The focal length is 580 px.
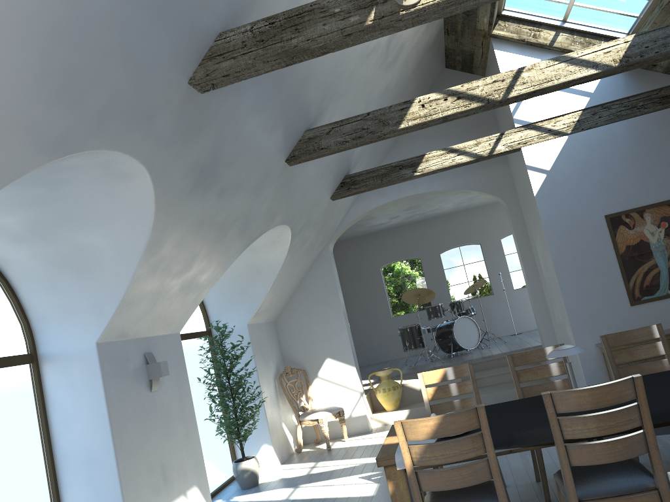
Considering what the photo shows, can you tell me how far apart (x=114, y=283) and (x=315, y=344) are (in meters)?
4.54

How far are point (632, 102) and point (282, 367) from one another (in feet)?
18.4

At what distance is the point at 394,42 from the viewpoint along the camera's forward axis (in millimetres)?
5928

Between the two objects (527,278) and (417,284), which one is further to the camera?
(417,284)

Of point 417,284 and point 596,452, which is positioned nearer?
point 596,452

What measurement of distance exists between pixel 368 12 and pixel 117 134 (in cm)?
151

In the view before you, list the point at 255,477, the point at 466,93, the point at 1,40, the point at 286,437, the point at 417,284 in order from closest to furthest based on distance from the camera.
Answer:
the point at 1,40, the point at 466,93, the point at 255,477, the point at 286,437, the point at 417,284

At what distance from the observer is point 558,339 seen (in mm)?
7586

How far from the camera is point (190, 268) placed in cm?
490

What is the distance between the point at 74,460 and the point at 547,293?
5764 mm

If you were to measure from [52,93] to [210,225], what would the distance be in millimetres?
2243

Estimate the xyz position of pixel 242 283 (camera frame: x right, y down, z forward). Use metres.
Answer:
(-1.16, 0.41, 7.30)

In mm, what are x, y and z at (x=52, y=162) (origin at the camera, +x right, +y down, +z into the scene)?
(-1371, -430, 2812)

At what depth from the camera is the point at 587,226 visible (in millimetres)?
6573

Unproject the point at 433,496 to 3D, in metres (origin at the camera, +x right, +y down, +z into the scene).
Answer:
(0.55, 1.38, 3.25)

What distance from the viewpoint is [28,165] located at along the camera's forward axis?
2.69 metres

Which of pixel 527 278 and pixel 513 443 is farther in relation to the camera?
pixel 527 278

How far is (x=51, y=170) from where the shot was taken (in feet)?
10.6

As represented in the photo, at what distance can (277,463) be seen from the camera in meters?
7.19

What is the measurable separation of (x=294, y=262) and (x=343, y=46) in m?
4.46

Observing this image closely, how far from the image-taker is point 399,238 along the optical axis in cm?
1345

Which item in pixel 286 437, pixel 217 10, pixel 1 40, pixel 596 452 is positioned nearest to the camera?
pixel 1 40

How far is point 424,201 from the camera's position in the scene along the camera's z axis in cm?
1095
